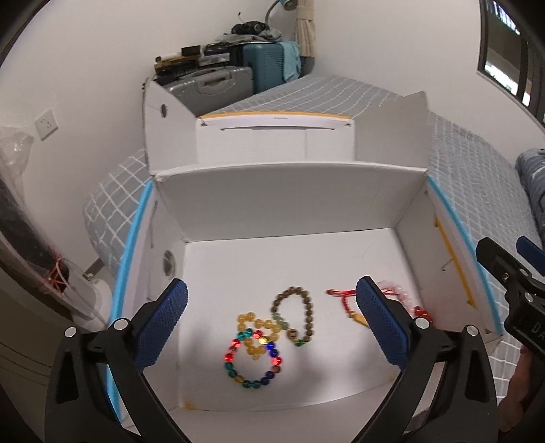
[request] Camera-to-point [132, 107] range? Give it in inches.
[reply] 24.9
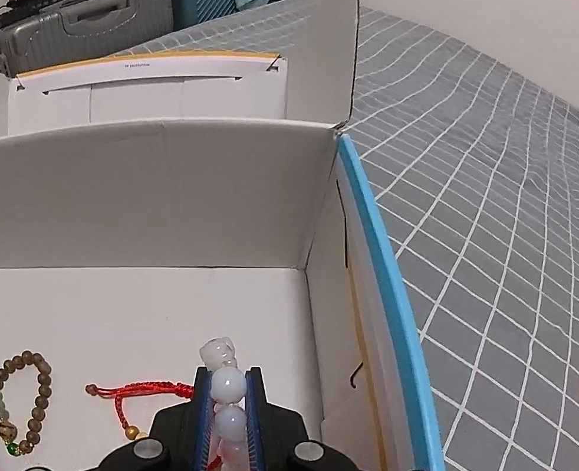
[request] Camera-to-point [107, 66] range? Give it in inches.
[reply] 13.8
